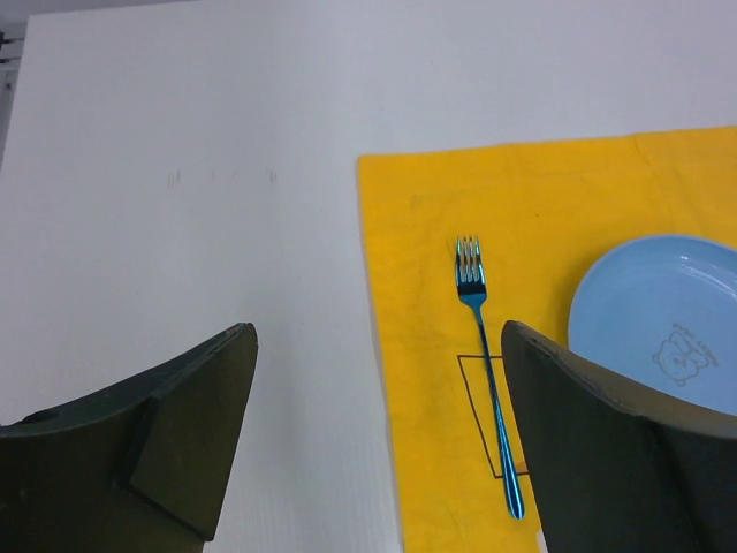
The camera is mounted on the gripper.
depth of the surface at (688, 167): 43 cm
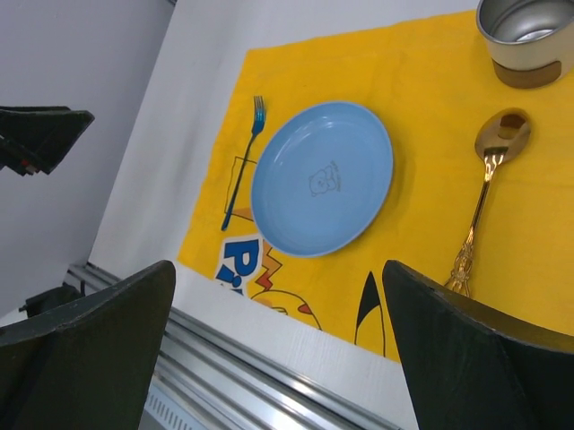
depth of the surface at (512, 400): 7 cm
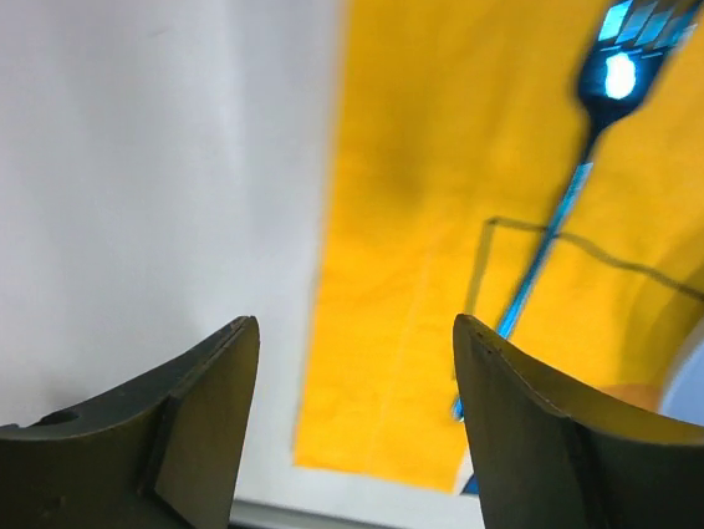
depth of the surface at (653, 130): 15 cm
